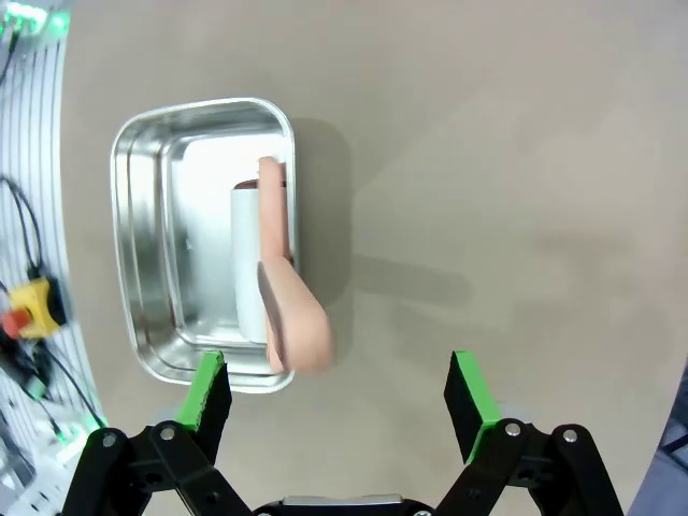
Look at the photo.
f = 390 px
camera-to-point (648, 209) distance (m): 0.245
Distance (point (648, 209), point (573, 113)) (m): 0.101
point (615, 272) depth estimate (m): 0.259
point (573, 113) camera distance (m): 0.238
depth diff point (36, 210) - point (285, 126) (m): 0.254
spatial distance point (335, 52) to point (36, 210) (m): 0.520
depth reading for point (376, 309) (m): 0.285
